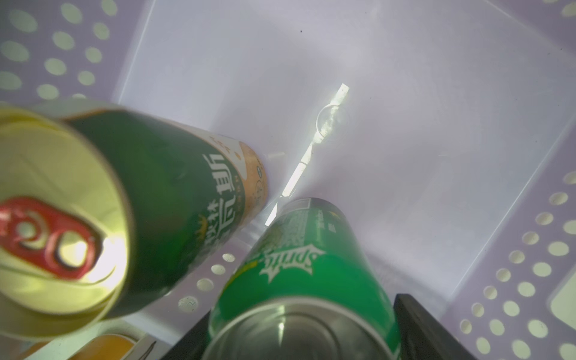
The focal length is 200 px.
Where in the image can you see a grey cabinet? grey cabinet not found
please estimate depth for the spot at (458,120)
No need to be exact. 15cm
